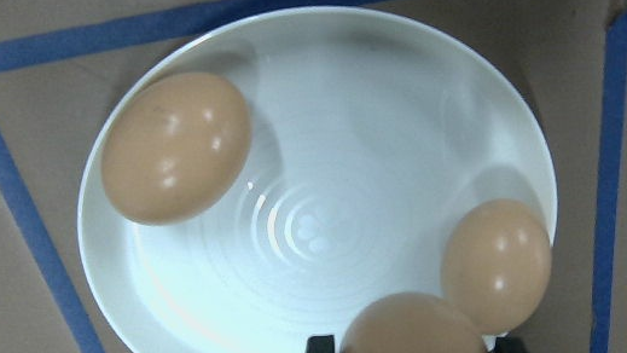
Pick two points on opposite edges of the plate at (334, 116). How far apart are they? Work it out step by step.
Physical span ≈ 17.3 cm
Opposite edges: (96, 301), (495, 69)
Span in pixels = √((495 - 96)² + (301 - 69)²) = 462 px
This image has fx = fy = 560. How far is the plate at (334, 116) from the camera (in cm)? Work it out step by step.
Depth = focal length × physical span / span in pixels = 560 × 17.3 / 462 = 21.0 cm
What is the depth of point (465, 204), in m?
0.231
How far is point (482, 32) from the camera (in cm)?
20.6
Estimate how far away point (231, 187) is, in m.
0.218
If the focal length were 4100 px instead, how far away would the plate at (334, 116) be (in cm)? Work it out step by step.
Depth = focal length × physical span / span in pixels = 4100 × 17.3 / 462 = 153.5 cm
